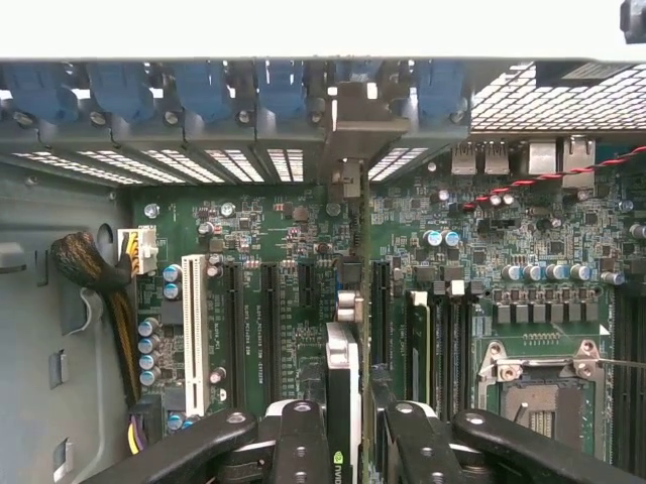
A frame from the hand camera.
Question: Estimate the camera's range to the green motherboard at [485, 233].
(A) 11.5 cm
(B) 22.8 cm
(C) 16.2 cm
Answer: (B)

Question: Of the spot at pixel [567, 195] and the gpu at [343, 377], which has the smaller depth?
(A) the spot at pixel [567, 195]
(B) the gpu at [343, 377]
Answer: (B)

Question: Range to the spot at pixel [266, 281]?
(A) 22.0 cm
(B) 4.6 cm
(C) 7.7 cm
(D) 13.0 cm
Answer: (A)

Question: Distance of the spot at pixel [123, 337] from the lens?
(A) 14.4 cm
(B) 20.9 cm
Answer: (B)

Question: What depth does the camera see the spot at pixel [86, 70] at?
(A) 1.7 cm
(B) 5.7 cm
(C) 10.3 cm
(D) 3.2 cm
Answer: (C)

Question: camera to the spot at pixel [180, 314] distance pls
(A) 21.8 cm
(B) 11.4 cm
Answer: (A)

